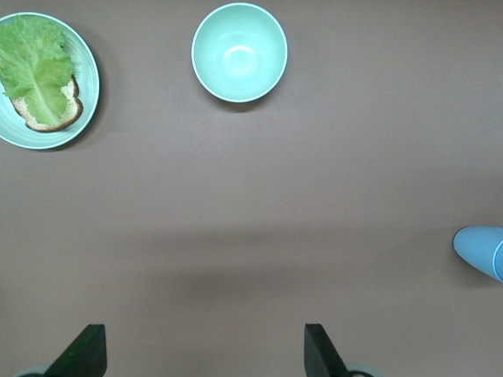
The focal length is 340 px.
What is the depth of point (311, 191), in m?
0.548
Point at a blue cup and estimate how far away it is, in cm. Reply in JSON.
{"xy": [479, 244], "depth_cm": 49.5}
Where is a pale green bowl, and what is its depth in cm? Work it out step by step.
Pixel: (238, 47)
Opposite edges: (191, 52), (286, 52)
Apparent size = 286 - 191 = 95 px
True size ~ 13.6 cm
Depth = focal length * true size / apparent size = 340 * 13.6 / 95 = 48.7 cm
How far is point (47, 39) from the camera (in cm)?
49.1
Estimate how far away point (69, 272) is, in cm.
56.9
